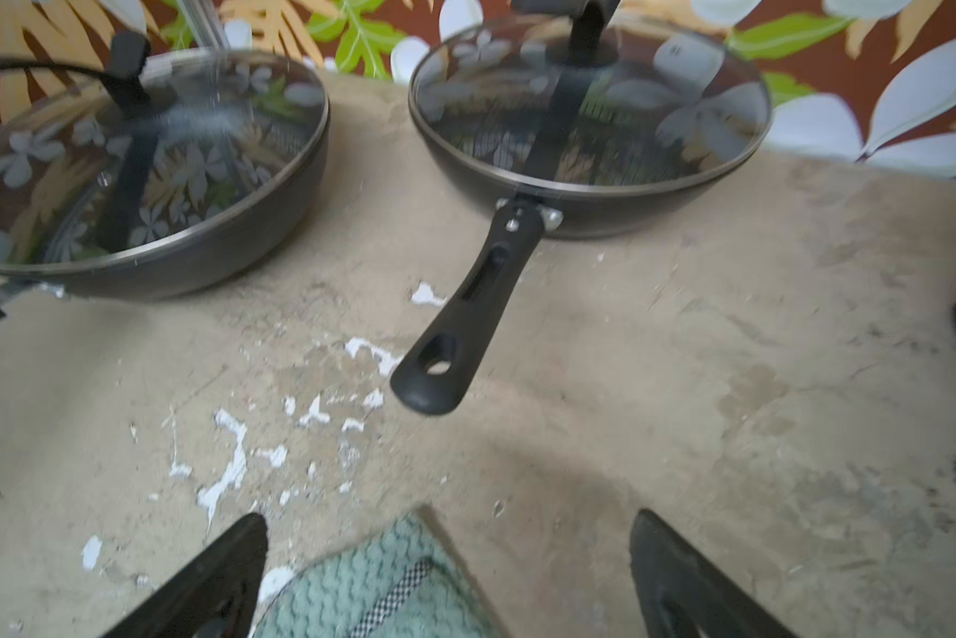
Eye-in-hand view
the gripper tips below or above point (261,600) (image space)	above
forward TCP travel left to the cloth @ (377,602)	4.9 cm
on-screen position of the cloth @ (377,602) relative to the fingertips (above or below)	below
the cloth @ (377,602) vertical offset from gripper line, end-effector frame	down by 12.2 cm
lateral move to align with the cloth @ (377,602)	left by 3.7 cm
